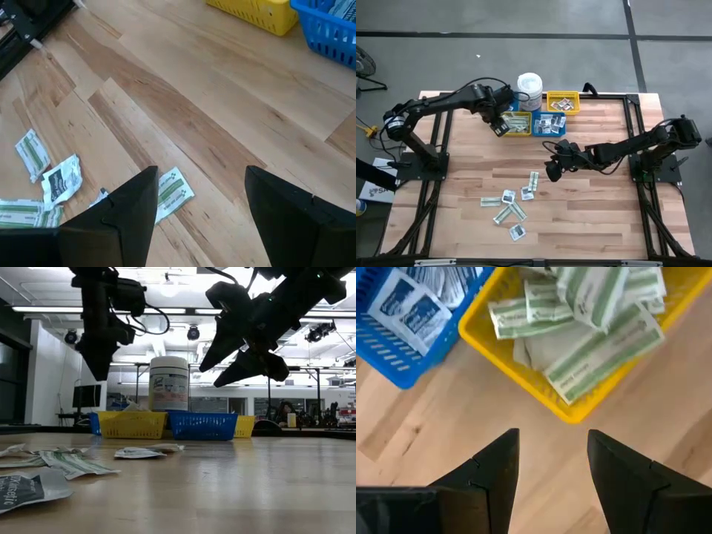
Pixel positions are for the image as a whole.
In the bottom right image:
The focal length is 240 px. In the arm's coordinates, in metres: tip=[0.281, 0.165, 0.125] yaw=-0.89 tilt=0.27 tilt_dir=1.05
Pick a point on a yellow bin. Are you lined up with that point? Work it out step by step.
Yellow bin: at (592, 334)
Where the gripper would land: (557, 419)
Gap right in the picture: about 0.024 m
Gap up in the picture: about 0.060 m
Picture right, in the arm's axes = (cos(yaw), sin(yaw)) = (cos(-0.89), sin(-0.89)) = (0.629, -0.777)
Picture up, in the arm's axes = (-sin(yaw), cos(yaw)) = (0.777, 0.629)
Move = gap right * picture right + gap up * picture up = 0.024 * (0.629, -0.777) + 0.060 * (0.777, 0.629) = (0.062, 0.019) m
New position = tip + move = (0.281, 0.165) + (0.062, 0.019) = (0.343, 0.184) m
Length of the move = sqrt(0.062^2 + 0.019^2) = 0.065 m
Lined up (within 0.02 m)? 0.065 >= 0.02, so no
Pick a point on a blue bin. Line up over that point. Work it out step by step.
Blue bin: at (366, 340)
Where the gripper would land: (557, 419)
Gap right in the picture: about -0.156 m
Gap up in the picture: about 0.062 m
Picture right, in the arm's axes = (cos(yaw), sin(yaw)) = (cos(-0.89), sin(-0.89)) = (0.629, -0.777)
Picture up, in the arm's axes = (-sin(yaw), cos(yaw)) = (0.777, 0.629)
Move = gap right * picture right + gap up * picture up = -0.156 * (0.629, -0.777) + 0.062 * (0.777, 0.629) = (-0.050, 0.160) m
New position = tip + move = (0.281, 0.165) + (-0.050, 0.160) = (0.231, 0.325) m
Length of the move = sqrt((-0.050)^2 + 0.160^2) = 0.168 m
Lined up before the move (within 0.02 m)? 0.168 >= 0.02, so no
